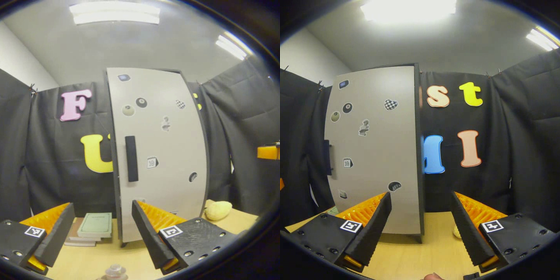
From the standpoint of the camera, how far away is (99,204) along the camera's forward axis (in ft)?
2.569

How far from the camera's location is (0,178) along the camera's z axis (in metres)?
0.387

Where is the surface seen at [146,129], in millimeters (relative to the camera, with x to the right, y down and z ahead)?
(24, -42, 439)

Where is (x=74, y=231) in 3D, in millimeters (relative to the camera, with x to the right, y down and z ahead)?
(-315, 609, 448)

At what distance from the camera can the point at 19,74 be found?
0.831 meters

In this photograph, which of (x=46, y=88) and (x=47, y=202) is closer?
(x=47, y=202)

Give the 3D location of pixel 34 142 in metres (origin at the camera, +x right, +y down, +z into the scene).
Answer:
(-0.881, 0.024, 0.776)

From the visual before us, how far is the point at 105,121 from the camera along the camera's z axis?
960mm

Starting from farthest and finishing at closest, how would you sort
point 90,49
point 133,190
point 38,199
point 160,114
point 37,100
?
point 90,49
point 37,100
point 38,199
point 160,114
point 133,190

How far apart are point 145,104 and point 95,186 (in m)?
0.733

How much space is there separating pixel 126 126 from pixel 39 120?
0.955 metres

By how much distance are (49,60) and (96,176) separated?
2473mm

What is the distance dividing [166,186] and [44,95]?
137.9cm

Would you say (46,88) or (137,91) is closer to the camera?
(137,91)

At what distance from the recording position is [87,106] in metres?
0.981

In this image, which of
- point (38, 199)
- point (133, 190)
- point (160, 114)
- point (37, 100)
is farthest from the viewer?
point (37, 100)

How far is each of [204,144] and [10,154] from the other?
48.33 inches

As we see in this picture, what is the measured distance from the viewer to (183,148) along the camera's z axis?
452mm

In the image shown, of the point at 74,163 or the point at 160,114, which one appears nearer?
the point at 160,114

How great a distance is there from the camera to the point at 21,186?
0.568 m

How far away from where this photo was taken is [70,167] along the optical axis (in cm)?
81.4

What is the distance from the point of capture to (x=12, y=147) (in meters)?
0.565

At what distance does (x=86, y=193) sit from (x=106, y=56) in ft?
8.066
